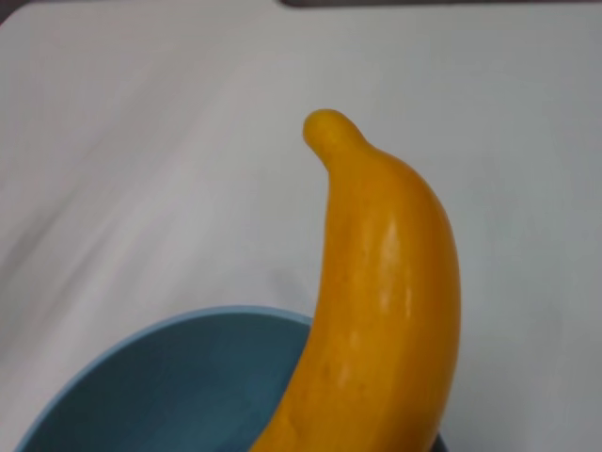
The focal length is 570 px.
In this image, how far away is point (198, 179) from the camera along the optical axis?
39.9cm

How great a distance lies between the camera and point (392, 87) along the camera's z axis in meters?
0.39

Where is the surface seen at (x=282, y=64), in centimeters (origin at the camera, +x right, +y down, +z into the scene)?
(-1.9, -12.5, 43.9)

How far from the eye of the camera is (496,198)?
0.32m

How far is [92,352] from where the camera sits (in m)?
0.34

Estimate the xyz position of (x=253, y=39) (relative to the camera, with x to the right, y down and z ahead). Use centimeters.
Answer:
(-4.4, -15.4, 46.8)

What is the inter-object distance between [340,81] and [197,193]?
13.0 cm

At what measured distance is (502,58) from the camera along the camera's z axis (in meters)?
0.37

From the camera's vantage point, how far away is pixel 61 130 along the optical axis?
18.88 inches

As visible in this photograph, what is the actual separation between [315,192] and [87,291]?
16.1cm

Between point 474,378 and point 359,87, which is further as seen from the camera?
point 359,87

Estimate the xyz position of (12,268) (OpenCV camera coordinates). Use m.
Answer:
(-0.208, 0.029, 0.406)

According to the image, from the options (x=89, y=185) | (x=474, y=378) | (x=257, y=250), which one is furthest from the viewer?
(x=89, y=185)

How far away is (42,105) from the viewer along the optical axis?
50.9 cm

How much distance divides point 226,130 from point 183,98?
6.1cm

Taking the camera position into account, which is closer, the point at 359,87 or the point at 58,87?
the point at 359,87

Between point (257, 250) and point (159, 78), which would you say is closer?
point (257, 250)

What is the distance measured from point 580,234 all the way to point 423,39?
186mm

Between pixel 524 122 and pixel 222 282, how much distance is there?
204mm

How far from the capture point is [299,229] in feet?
1.14

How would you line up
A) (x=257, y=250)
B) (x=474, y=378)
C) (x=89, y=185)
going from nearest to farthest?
(x=474, y=378), (x=257, y=250), (x=89, y=185)

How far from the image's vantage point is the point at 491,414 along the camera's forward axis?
0.852 ft

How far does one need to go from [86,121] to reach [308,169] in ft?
0.71
